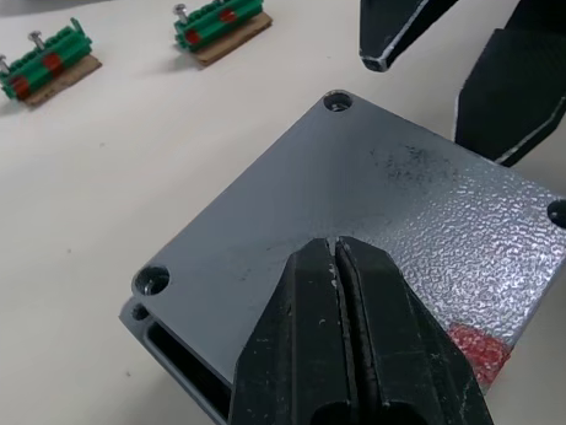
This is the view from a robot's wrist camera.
**Looking at this photo, is the spot at pixel (222, 213) farther from the camera than the spot at pixel (512, 327)? Answer yes or no.**
Yes

**The spot at pixel (275, 28) or the spot at pixel (308, 275), which one's closer?**
The spot at pixel (308, 275)

**Work out how far the spot at pixel (145, 414) is from the camera's viewpoint. Round it.**
About 14 cm

**I need to know: is the spot at pixel (338, 204) nearer the camera than the spot at pixel (480, 419) is? Answer yes or no.**
No

